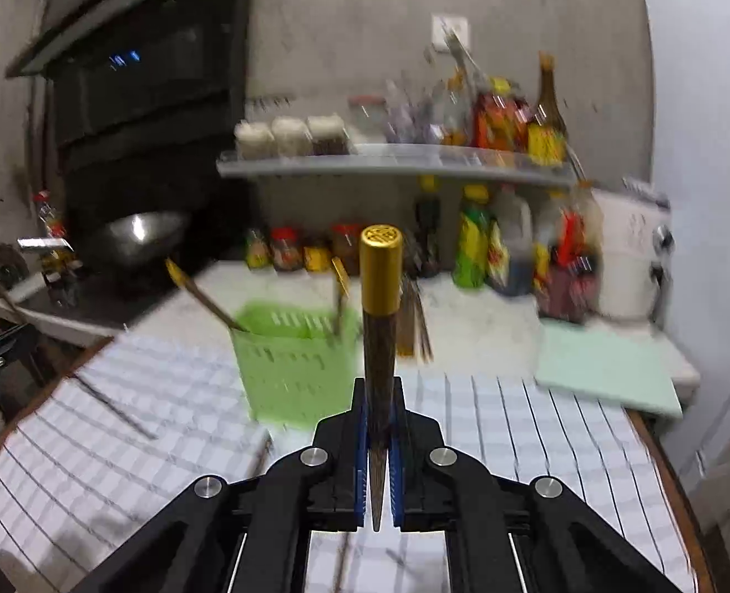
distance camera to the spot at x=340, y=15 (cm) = 62.1
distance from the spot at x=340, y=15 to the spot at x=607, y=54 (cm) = 67.0
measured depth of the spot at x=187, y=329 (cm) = 60.0
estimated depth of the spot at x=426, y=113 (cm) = 63.0
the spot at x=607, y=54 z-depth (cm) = 52.3
